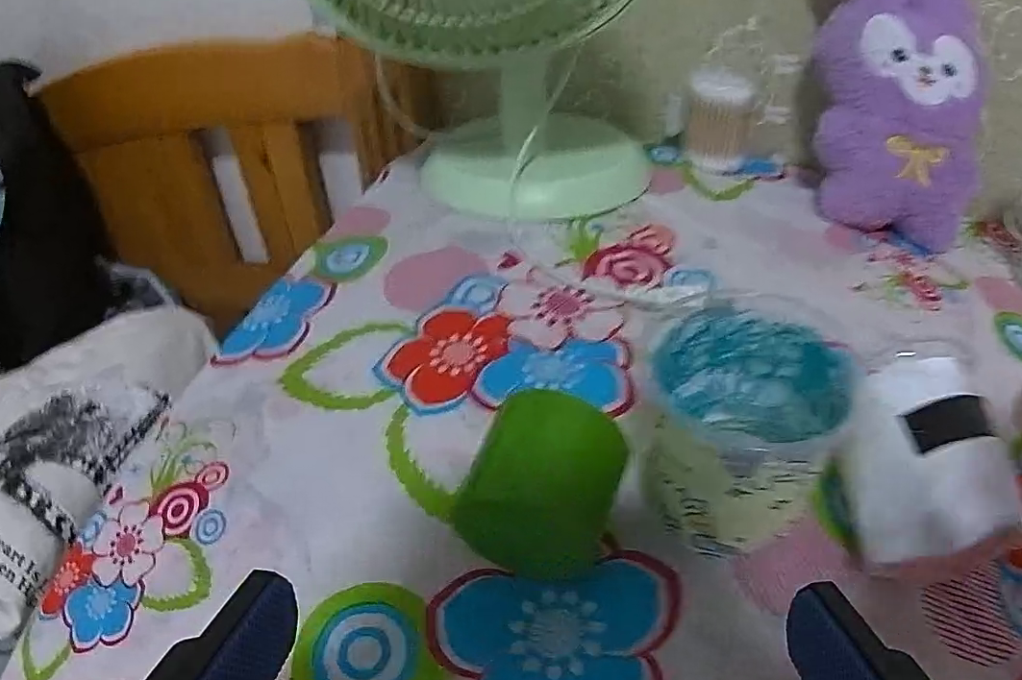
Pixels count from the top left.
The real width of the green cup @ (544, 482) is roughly 1.9 in.
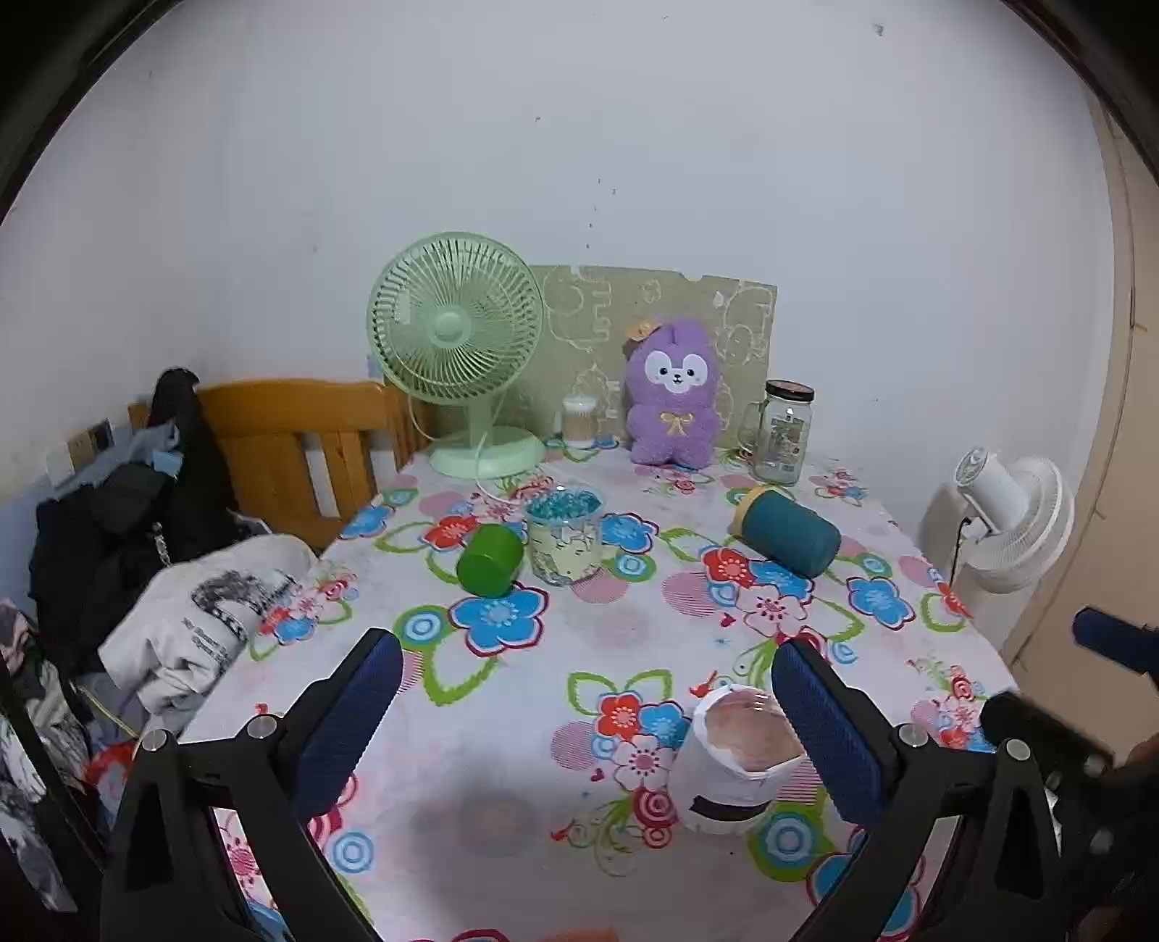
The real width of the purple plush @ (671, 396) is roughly 5.3 in.
